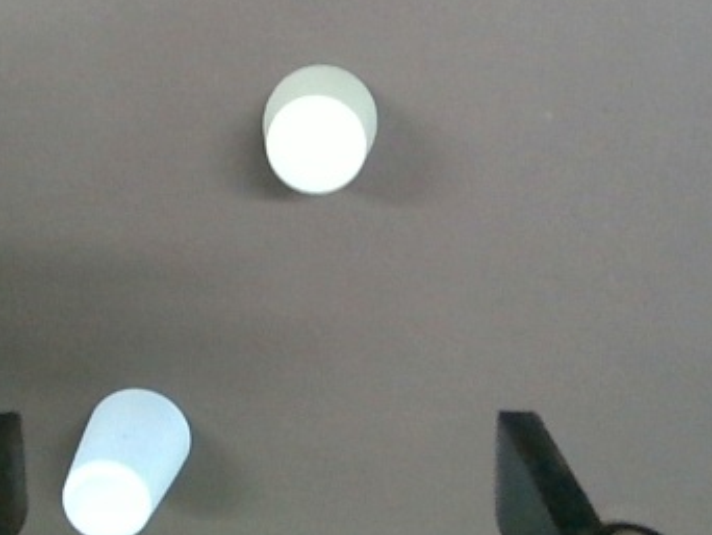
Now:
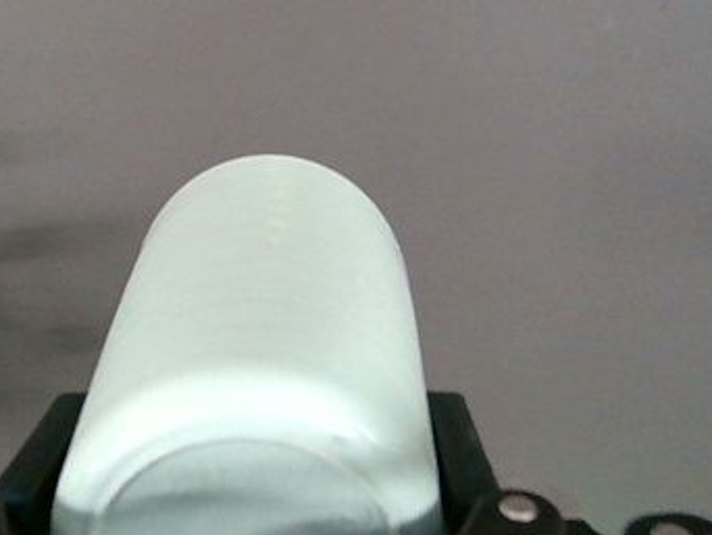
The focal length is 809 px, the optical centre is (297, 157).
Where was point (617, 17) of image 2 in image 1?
[557, 111]
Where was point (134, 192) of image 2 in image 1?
[69, 185]
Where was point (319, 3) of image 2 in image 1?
[276, 41]
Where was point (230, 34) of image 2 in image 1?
[187, 53]
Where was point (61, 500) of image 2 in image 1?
moved
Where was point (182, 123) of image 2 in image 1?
[127, 129]
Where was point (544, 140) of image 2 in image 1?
[469, 215]
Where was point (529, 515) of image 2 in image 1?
on the gripper
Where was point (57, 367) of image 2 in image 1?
out of view
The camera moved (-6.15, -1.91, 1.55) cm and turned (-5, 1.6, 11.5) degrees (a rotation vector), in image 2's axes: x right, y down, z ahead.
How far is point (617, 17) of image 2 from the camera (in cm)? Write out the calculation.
In image 1: (557, 111)
Lens distortion: small
With the camera's turn undone = (557, 111) rotated by (5, -1.6, -11.5) degrees = (514, -8)
Disparity in x = 514 - 617 = -103 px
Pixels from centre = 514 - 297 = 217 px
Depth = (focal length * move right - pixels from centre * move ahead) / disparity = (809 * (-6.15) - 217 * 1.55) / (-103) = (-4975.35 - 336.35) / (-103) = -5311.7 / (-103) = 51.6 cm
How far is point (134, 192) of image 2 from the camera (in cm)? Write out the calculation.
In image 1: (69, 185)
Lens distortion: small
With the camera's turn undone = (69, 185) rotated by (5, -1.6, -11.5) degrees = (48, 162)
Disparity in x = 48 - 134 = -86 px
Pixels from centre = 48 - 297 = -249 px
Depth = (focal length * move right - pixels from centre * move ahead) / disparity = (809 * (-6.15) - (-249) * 1.55) / (-86) = (-4975.35 - (-385.95)) / (-86) = -4589.4 / (-86) = 53.4 cm
